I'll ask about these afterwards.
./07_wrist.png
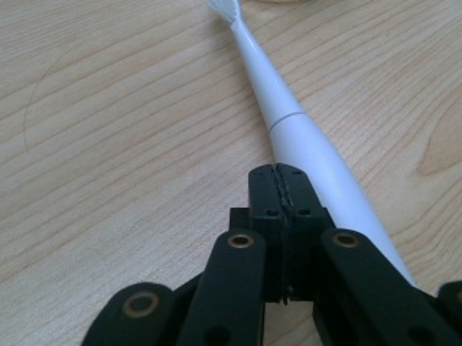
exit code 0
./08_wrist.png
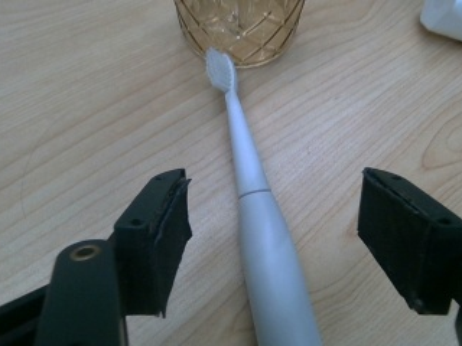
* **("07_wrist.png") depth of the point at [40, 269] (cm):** 11.0
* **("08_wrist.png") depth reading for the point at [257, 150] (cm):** 16.7
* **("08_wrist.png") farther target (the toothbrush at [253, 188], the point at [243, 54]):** point at [243, 54]
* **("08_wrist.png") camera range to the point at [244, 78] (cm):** 18.2
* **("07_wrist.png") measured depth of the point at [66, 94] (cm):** 13.9
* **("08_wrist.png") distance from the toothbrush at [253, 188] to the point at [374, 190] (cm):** 6.7
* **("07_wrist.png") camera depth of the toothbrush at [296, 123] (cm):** 10.5
